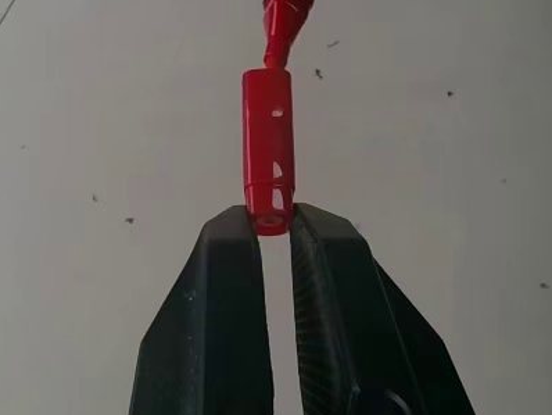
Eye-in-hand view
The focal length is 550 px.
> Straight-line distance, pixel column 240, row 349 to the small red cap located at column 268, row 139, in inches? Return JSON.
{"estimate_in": 1.9}
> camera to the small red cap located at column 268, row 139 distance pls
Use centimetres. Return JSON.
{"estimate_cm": 10.2}
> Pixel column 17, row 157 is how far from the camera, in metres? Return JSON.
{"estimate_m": 0.197}
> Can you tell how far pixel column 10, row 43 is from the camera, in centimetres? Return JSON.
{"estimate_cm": 24.8}
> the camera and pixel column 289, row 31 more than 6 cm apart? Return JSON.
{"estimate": true}
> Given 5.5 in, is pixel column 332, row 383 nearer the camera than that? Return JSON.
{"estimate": true}
